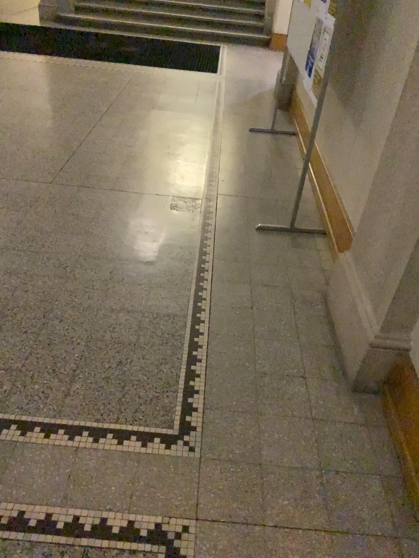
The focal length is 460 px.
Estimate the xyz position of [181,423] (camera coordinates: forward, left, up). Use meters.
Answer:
(1.63, 0.10, -0.53)

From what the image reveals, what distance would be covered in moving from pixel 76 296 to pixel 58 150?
1.84 m

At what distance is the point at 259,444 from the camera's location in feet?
5.18

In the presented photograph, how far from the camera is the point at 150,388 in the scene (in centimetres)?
175

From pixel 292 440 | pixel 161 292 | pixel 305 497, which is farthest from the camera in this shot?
pixel 161 292

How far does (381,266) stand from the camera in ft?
5.65

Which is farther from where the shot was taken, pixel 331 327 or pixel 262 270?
pixel 262 270

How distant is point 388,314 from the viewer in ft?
5.47

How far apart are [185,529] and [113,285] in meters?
1.20

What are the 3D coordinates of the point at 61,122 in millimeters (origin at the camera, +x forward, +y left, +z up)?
(4094, 1308, 1340)

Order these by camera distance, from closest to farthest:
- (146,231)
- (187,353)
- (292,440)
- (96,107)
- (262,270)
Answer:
(292,440) → (187,353) → (262,270) → (146,231) → (96,107)

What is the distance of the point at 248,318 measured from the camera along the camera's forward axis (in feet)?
6.99

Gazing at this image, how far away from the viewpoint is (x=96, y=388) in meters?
1.72

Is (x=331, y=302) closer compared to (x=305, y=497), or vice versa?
(x=305, y=497)

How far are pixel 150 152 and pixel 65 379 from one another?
7.76ft

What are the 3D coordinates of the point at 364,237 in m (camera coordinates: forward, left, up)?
(1.90, -0.64, 0.15)

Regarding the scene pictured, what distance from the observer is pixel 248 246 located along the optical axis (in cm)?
266

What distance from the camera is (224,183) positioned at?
3.33 metres

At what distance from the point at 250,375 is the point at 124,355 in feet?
1.69

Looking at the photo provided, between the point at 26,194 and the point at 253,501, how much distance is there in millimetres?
2330

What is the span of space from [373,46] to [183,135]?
76.7 inches

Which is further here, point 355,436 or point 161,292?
point 161,292

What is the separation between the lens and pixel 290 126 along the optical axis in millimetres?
4477
